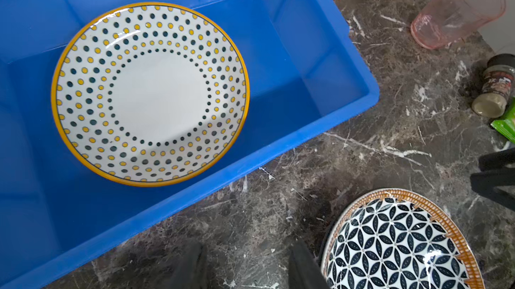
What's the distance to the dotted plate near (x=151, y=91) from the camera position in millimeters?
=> 285 mm
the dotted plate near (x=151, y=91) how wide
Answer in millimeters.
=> 201 mm
